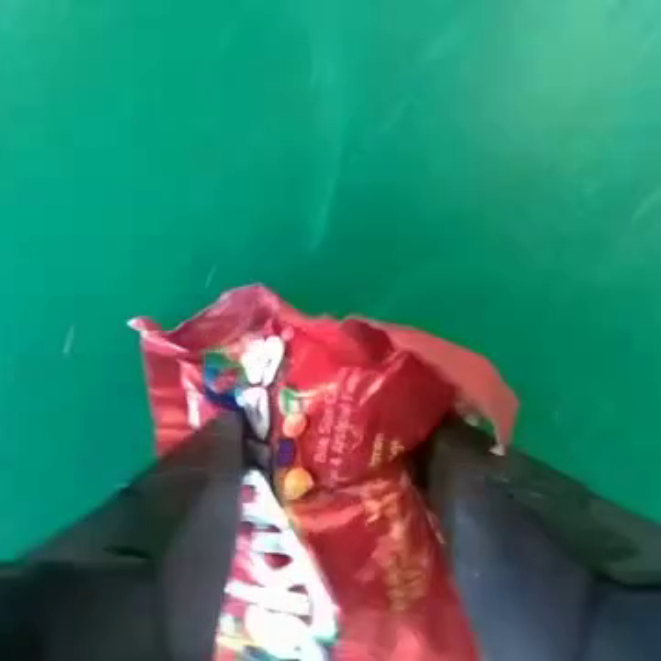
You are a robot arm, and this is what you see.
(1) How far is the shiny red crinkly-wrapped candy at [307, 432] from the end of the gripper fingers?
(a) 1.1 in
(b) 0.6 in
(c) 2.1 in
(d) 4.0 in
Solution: (b) 0.6 in
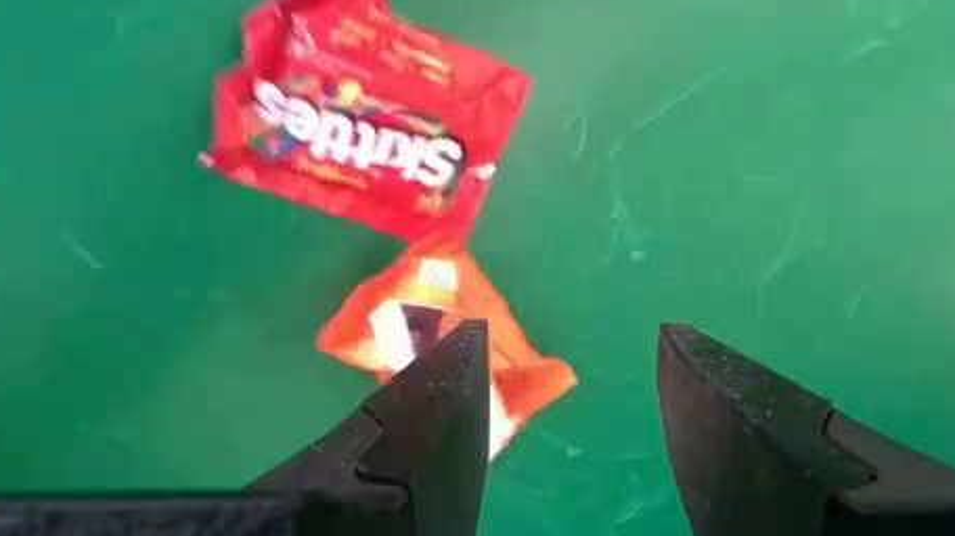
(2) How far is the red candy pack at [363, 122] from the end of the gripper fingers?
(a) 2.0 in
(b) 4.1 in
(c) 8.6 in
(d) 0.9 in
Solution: (b) 4.1 in
